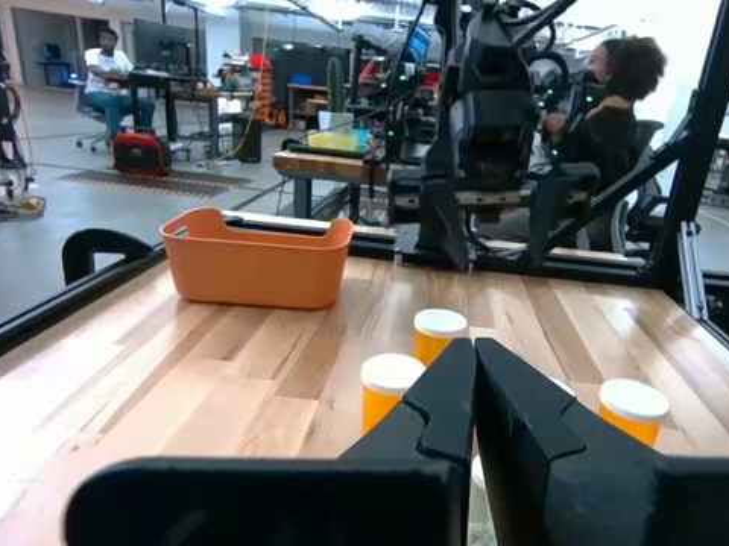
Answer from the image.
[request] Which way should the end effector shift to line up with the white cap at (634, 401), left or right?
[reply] right
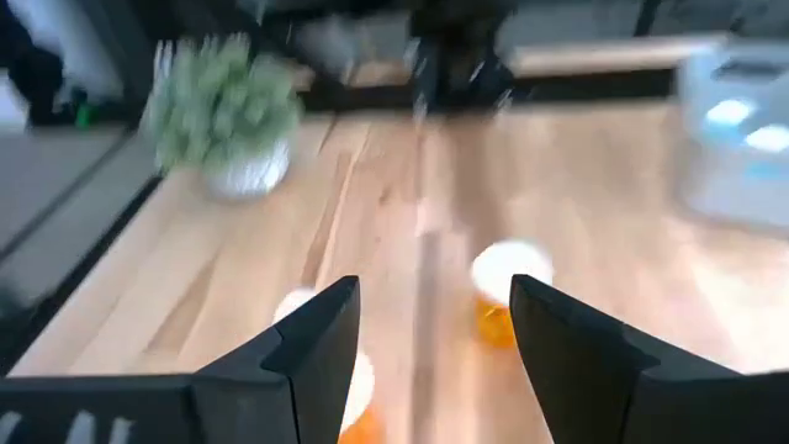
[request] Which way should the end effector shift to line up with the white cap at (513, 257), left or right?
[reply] right
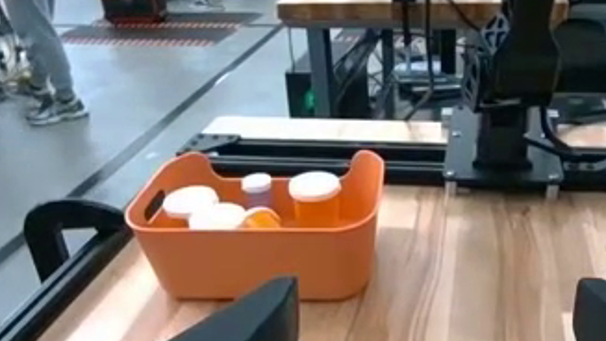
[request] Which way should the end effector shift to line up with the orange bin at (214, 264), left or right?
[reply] left
